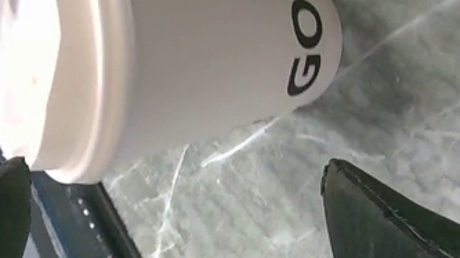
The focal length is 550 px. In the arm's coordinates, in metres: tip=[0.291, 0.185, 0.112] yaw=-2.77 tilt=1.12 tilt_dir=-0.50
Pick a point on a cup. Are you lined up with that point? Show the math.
Cup: pixel (174, 51)
Going straight down, the gripper lands at: (393, 133)
Error right in the picture ≈ -0.013 m
Error up in the picture ≈ 0.032 m
Picture right, in the arm's axes = (cos(yaw), sin(yaw)) = (cos(-2.77), sin(-2.77)) = (-0.932, -0.363)
Picture up, in the arm's axes = (-sin(yaw), cos(yaw)) = (0.363, -0.932)
Move = error right × picture right + error up × picture up = -0.013 × (-0.932, -0.363) + 0.032 × (0.363, -0.932) = (0.024, -0.025) m
Goal = tip + move = (0.291, 0.185) + (0.024, -0.025) = (0.315, 0.160) m
Length of the move = √(0.024² + (-0.025)²) = 0.035 m
Lined up (within 0.02 m)? 0.035 ≥ 0.02, so no
